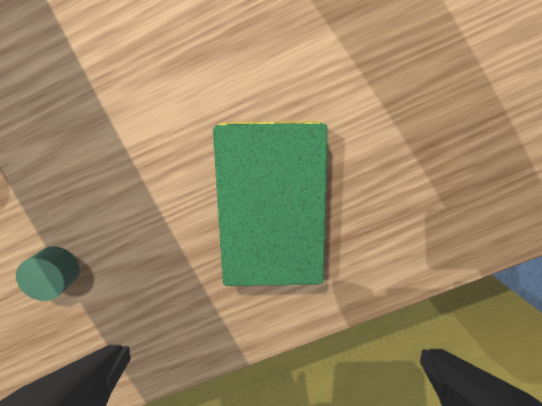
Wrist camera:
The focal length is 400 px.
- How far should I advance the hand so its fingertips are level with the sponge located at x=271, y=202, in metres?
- Roughly 0.157 m.
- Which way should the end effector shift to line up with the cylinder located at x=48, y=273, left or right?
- The answer is left.
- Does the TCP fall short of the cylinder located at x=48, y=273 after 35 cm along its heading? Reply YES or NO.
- NO
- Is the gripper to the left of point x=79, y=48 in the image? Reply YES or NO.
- NO
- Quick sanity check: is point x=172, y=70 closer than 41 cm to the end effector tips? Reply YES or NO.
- YES
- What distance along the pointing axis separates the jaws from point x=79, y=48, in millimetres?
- Approximately 191 mm.
